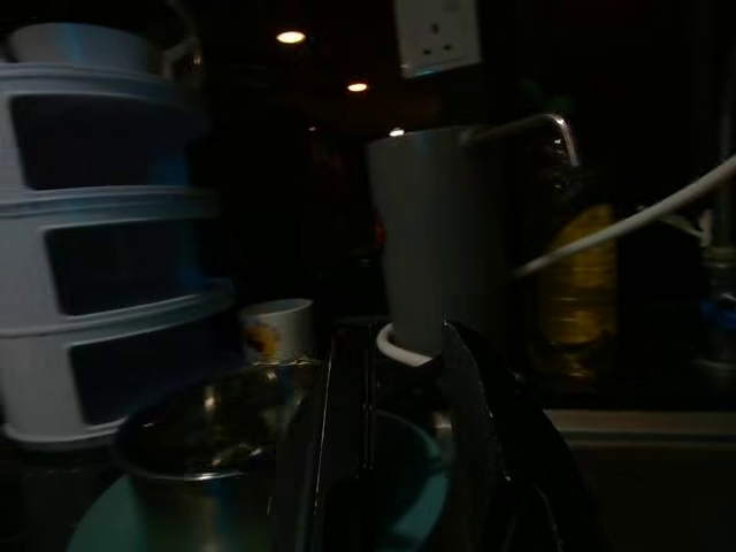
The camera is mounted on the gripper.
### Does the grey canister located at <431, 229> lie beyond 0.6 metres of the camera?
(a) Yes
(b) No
(b) No

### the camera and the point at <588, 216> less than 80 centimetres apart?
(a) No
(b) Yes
(b) Yes

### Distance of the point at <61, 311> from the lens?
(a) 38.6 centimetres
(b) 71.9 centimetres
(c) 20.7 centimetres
(a) 38.6 centimetres

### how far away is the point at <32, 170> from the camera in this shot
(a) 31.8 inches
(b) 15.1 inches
(b) 15.1 inches

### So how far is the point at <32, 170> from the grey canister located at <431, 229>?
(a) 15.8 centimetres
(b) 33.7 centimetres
(b) 33.7 centimetres

